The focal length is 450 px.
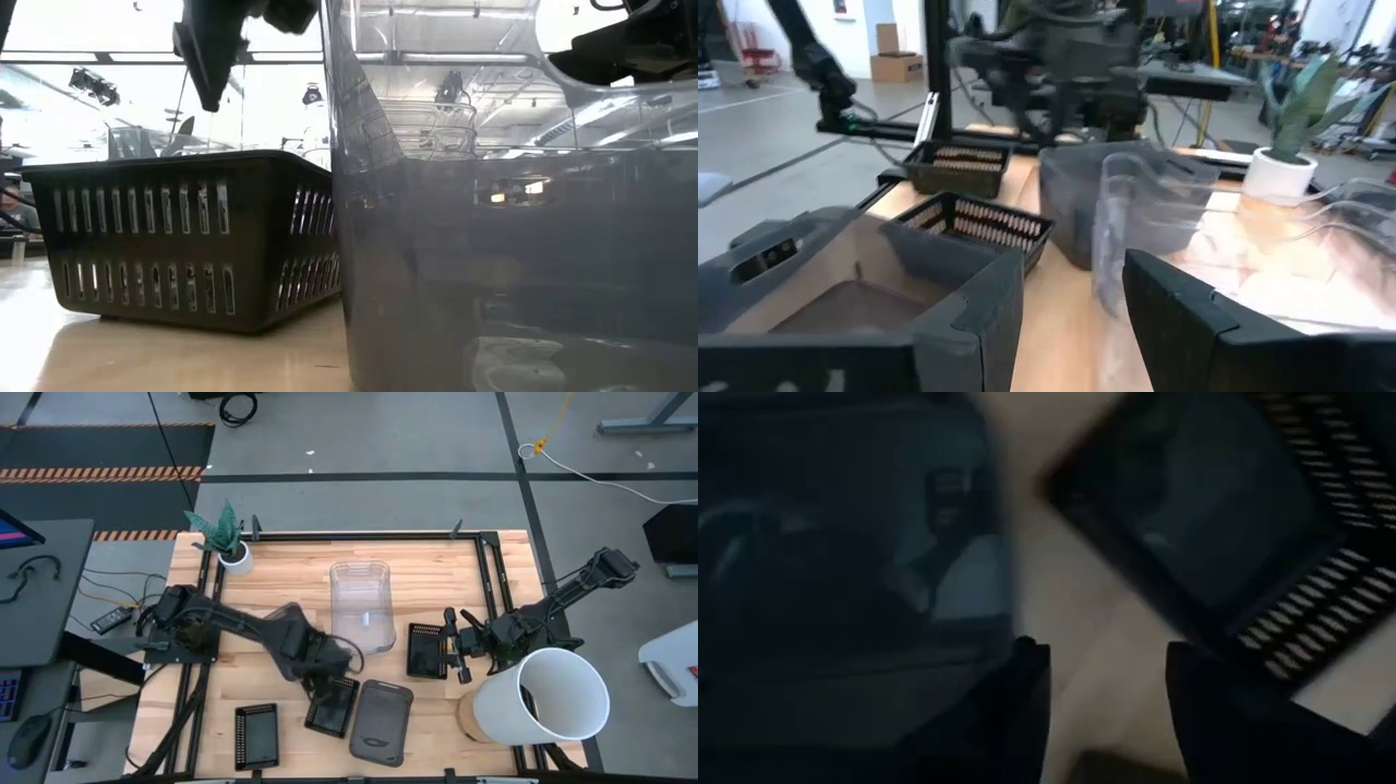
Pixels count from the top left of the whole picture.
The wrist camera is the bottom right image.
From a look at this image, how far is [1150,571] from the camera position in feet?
0.712

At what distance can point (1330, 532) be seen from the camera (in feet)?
0.777

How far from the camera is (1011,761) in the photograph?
0.065 metres

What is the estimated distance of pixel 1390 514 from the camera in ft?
0.646

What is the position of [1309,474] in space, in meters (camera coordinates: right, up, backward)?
(0.136, 0.059, -0.222)

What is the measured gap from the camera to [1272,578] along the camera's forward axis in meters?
0.248

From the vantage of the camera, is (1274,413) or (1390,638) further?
(1390,638)

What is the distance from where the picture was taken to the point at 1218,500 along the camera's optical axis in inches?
9.21

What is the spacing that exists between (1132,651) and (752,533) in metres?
0.204

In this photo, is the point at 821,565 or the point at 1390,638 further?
the point at 1390,638

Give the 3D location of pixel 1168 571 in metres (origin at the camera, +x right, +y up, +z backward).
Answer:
(0.067, 0.009, -0.243)

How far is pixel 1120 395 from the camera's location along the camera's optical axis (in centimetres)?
21.8

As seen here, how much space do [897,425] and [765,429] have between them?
0.059m

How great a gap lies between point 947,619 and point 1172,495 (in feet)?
0.440

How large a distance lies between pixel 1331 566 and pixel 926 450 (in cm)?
22.1

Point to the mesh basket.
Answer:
[1250,515]

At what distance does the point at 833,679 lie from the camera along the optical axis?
22.7 cm

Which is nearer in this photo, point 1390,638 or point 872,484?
point 872,484

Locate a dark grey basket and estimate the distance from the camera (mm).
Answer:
(807, 569), 223 mm
